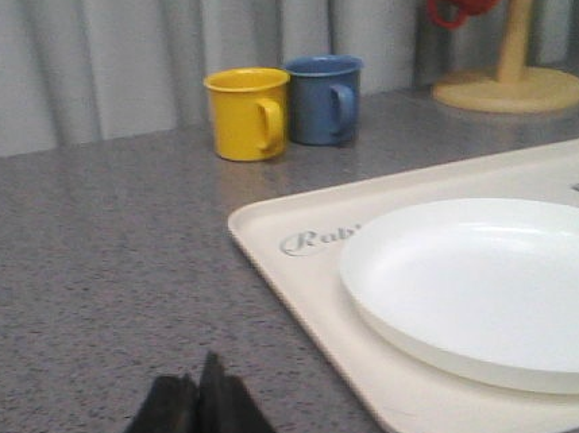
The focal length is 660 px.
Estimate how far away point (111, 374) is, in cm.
34.4
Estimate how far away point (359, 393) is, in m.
0.30
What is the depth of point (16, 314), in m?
0.41
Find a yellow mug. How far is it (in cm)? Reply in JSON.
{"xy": [249, 96], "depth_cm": 57.5}
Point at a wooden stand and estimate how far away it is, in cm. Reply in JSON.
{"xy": [518, 87], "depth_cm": 69.6}
